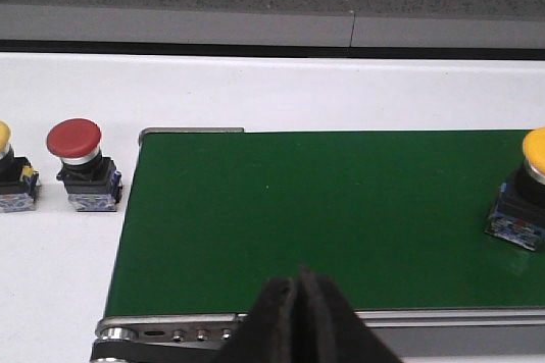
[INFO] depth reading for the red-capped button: 36.5 cm
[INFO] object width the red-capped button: 3.7 cm
